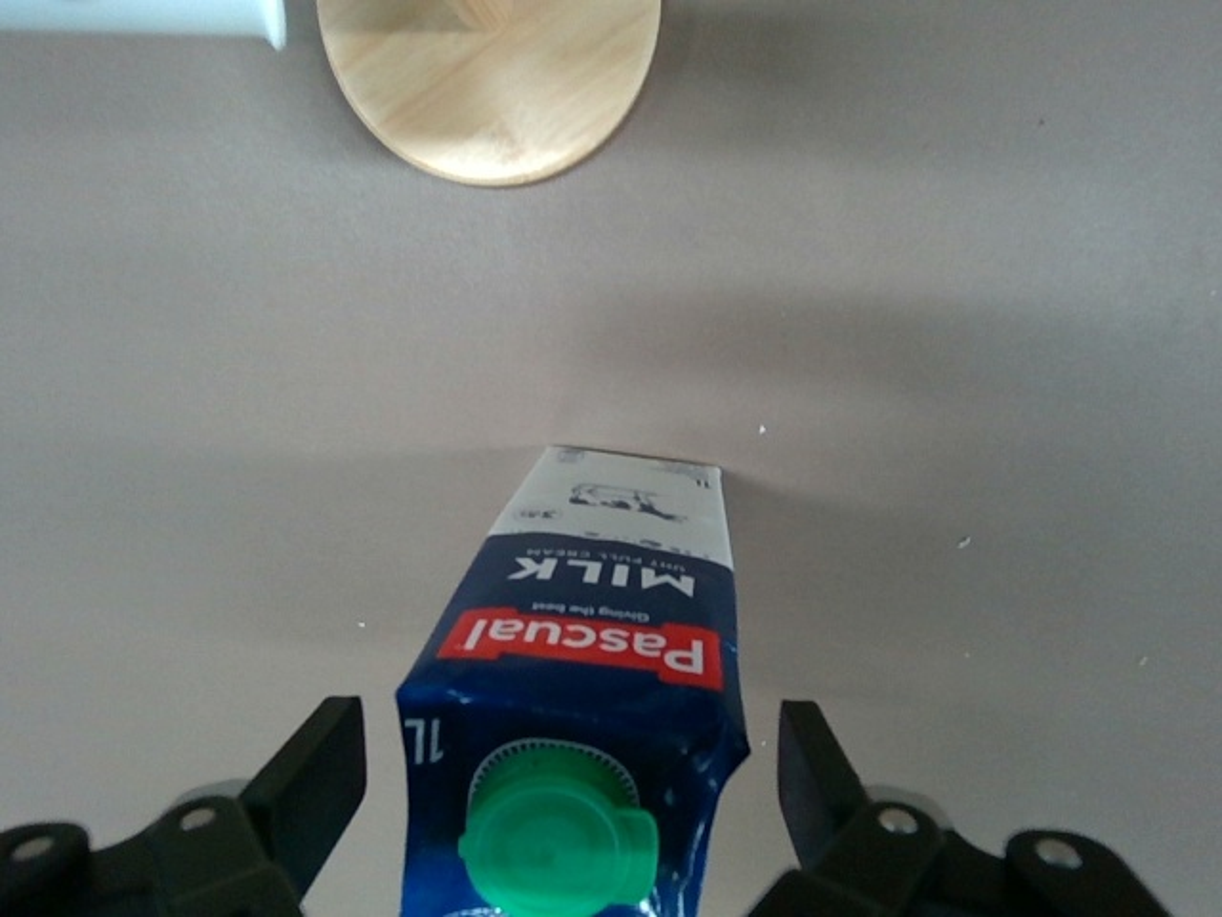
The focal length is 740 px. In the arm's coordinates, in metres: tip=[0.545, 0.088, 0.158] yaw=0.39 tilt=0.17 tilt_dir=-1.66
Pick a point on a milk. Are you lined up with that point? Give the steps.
Milk: at (594, 633)
Spot straight below the gripper: (570, 746)
Error right in the image ≈ 0.006 m
Error up in the image ≈ 0.026 m
Image right, in the arm's axes = (cos(yaw), sin(yaw)) = (cos(0.39), sin(0.39)) = (0.925, 0.380)
Image up, in the arm's axes = (-sin(yaw), cos(yaw)) = (-0.380, 0.925)
Move = error right × image right + error up × image up = 0.006 × (0.925, 0.380) + 0.026 × (-0.380, 0.925) = (-0.004, 0.026) m
Target = tip + move = (0.545, 0.088) + (-0.004, 0.026) = (0.541, 0.114) m
Length of the move = √((-0.004)² + 0.026²) = 0.026 m
Lined up (within 0.02 m)? 0.026 ≥ 0.02, so no
